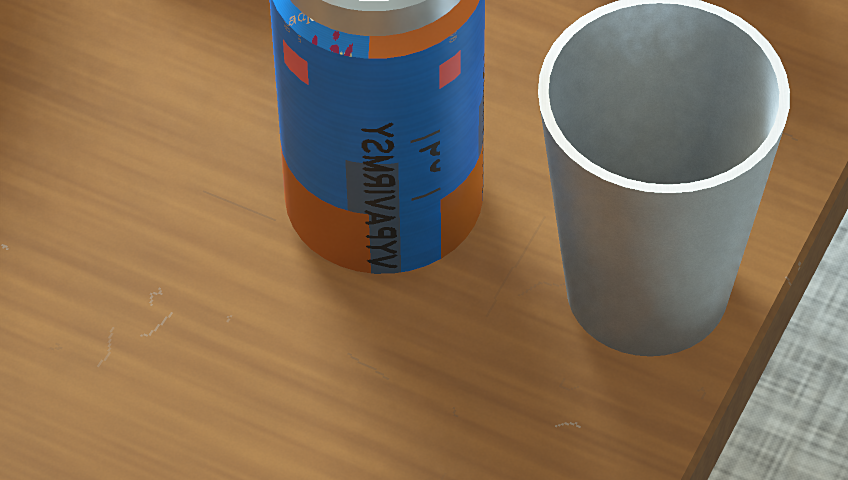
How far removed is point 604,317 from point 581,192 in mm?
67

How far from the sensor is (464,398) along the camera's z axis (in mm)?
974

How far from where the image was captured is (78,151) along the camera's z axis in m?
1.03

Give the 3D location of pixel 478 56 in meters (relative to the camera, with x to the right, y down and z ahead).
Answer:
(0.016, -0.054, 0.939)

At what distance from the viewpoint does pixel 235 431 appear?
0.97 m

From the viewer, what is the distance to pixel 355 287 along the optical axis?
3.276ft

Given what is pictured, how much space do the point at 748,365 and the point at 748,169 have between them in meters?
0.10

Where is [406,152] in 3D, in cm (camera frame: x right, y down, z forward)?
(-0.5, -2.6, 94.5)

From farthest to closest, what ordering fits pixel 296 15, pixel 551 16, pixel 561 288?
pixel 551 16
pixel 561 288
pixel 296 15

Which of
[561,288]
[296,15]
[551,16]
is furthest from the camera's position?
[551,16]

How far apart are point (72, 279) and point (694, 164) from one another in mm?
198

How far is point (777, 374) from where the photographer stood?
68.15 inches

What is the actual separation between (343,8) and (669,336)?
0.511 ft

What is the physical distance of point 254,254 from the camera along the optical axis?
100.6 cm

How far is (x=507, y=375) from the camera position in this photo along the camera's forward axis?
0.98 metres

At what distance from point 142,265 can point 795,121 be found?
0.22 m

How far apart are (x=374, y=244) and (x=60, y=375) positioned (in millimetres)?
104

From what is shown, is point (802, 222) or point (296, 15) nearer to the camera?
point (296, 15)

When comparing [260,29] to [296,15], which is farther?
[260,29]

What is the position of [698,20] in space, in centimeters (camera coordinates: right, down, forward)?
(8.1, -6.4, 93.8)

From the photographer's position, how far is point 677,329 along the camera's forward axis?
3.180 feet

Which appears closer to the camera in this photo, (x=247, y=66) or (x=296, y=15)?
(x=296, y=15)

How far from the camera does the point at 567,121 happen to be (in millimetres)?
949
